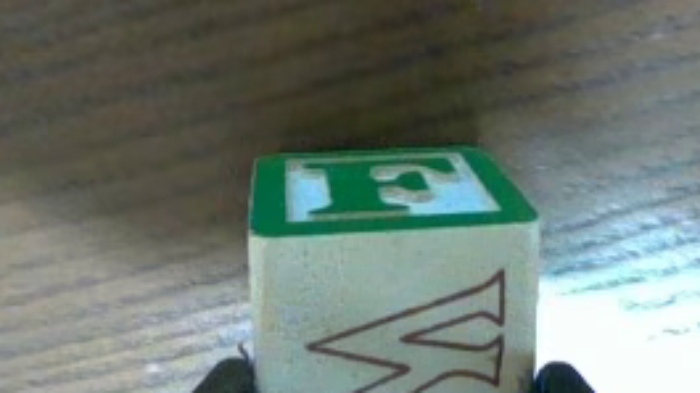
> Determine whether the spot at [447, 238] is positioned at a distance of less than 4 cm from the camera. Return JSON.
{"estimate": false}
> Can you tell how far the spot at [212, 214] is from the camera, in centimetres? Return JSON.
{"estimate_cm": 12.0}
> The spot at [257, 217] or the spot at [56, 309]: which one is farther away from the camera? Return JSON.
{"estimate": "spot at [56, 309]"}
> is the spot at [72, 270] closer than 24 cm to the camera
Return JSON.
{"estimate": true}
> Tell me the distance between the spot at [56, 309] and the spot at [257, 217]. (in centimetres) Return JSON.
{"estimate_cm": 4.9}
> Need depth of the spot at [120, 122] from the camera. (in centimetres) Return JSON.
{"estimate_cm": 11.7}
> How far off is the spot at [72, 338] from whoever took this picture, in centimetres? Return JSON.
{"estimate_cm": 12.8}
